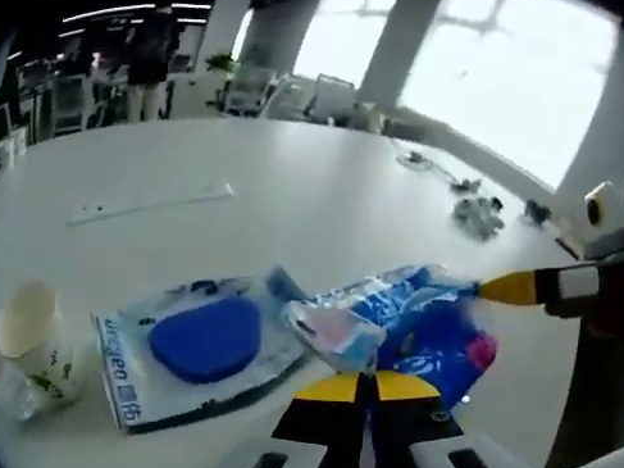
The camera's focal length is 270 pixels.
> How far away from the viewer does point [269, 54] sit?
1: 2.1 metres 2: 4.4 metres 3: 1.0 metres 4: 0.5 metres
2
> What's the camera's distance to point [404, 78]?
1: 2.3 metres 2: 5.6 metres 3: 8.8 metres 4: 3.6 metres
1
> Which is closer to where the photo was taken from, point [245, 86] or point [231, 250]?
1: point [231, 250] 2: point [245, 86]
1
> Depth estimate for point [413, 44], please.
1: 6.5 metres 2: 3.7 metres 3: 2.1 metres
3
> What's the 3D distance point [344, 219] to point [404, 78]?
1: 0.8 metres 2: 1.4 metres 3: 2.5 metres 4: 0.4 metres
3
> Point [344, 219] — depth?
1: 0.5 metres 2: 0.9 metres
1
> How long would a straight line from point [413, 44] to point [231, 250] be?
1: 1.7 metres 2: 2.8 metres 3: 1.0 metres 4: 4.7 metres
2
